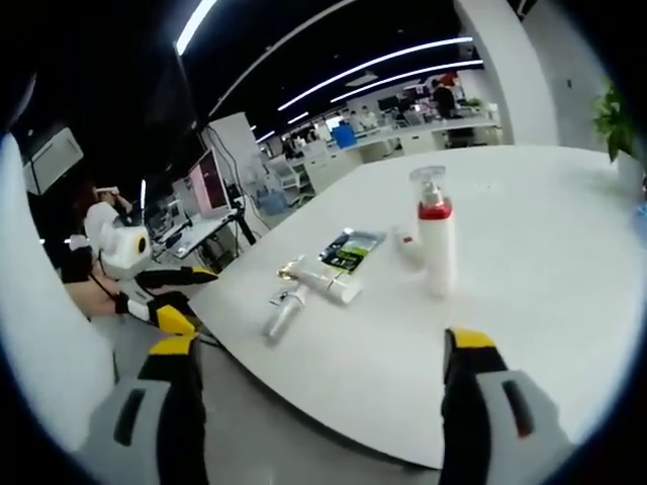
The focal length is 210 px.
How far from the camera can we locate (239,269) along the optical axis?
1.940 feet

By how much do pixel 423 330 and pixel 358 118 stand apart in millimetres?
5948

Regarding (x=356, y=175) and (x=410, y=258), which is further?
(x=356, y=175)

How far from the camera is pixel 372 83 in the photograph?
456.1 cm

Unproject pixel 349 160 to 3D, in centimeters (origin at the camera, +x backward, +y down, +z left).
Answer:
(-267.1, -108.7, -36.6)

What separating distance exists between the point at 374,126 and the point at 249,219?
4478mm

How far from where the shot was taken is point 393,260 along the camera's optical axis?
0.36 meters

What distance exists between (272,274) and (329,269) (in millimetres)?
179

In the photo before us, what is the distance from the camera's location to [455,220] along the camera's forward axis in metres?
0.37

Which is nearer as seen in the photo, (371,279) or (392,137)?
(371,279)

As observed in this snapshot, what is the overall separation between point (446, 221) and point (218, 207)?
753 mm

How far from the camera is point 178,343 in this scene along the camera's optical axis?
78 mm

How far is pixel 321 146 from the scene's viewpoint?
10.081 feet

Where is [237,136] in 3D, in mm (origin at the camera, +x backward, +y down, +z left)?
(-4194, -2419, 1955)

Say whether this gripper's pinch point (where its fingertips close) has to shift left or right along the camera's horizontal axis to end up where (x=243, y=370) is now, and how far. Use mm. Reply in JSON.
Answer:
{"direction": "left", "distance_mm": 133}

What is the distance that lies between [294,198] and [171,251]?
318.3cm

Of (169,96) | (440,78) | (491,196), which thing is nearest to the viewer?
(491,196)

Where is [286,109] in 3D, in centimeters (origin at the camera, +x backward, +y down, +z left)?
(-493.4, -360.7, 96.0)

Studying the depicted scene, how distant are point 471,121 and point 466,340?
2860 millimetres

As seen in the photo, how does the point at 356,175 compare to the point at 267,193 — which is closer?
the point at 356,175

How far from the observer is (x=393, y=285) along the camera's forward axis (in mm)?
306

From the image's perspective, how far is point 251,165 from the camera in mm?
4109

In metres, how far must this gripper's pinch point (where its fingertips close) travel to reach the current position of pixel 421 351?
0.14

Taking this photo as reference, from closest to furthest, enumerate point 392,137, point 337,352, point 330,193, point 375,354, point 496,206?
point 375,354 < point 337,352 < point 496,206 < point 330,193 < point 392,137

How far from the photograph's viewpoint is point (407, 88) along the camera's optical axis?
3.62 meters

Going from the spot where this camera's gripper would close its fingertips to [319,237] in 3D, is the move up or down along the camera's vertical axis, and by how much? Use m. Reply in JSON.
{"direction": "up", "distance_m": 0.065}

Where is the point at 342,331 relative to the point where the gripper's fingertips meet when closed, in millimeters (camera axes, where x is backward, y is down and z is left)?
(-141, 67, -16)
